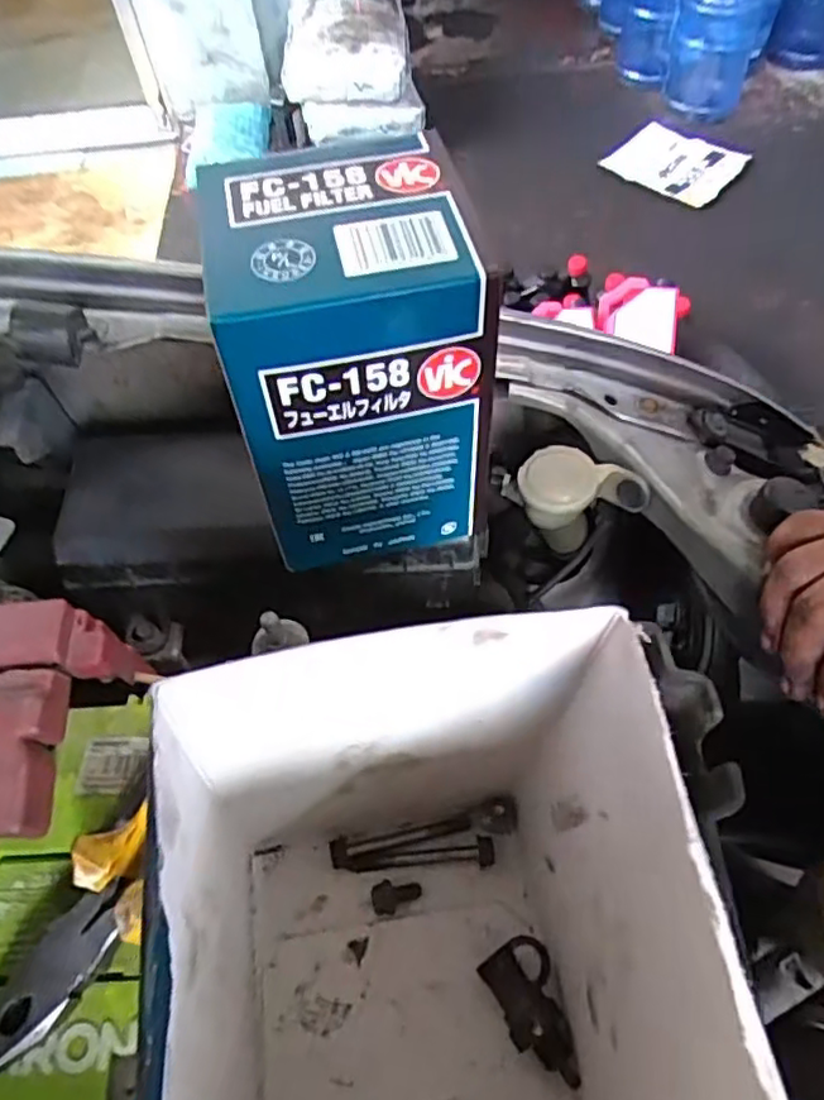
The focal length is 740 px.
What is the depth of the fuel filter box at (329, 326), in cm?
32.9
